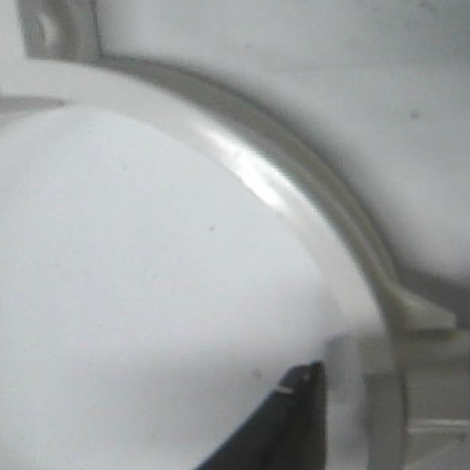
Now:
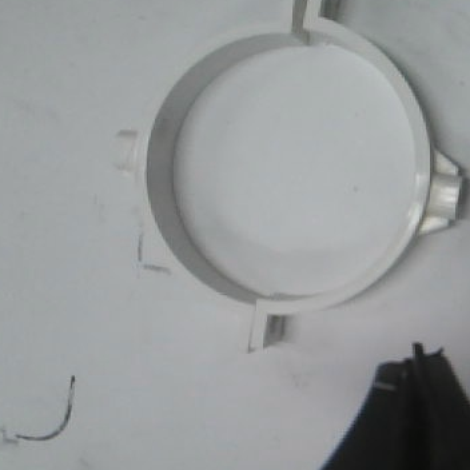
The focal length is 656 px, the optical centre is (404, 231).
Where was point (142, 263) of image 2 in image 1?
out of view
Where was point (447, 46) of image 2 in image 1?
[359, 35]
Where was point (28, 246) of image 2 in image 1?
out of view
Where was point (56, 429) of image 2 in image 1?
out of view
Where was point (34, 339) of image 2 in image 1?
out of view
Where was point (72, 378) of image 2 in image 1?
out of view
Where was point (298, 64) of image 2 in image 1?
[58, 150]
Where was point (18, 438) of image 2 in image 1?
out of view
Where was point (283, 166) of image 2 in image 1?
[103, 356]
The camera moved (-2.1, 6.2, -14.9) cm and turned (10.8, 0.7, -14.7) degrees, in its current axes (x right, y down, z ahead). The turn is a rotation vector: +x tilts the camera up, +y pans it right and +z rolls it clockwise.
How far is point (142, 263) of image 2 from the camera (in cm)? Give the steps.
Match in image 1: out of view, so can't triangulate
Depth by eye ≈ 29.3 cm
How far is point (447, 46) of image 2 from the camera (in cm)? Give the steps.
Match in image 1: (359, 35)
Lens distortion: small
With the camera's turn undone = (359, 35) rotated by (-10.8, -0.7, 14.7) degrees = (387, 157)
Shift in y = 157 − 46 = 111 px
Pixels from centre = 157 − 231 = -74 px
Depth = (focal length × move down − pixels from centre × move ahead) ÷ shift = (656 × 6.2 − (-74) × (-14.9)) ÷ 111 = (4067.2 − 1102.6) ÷ 111 = 2964.6 ÷ 111 = 26.7 cm
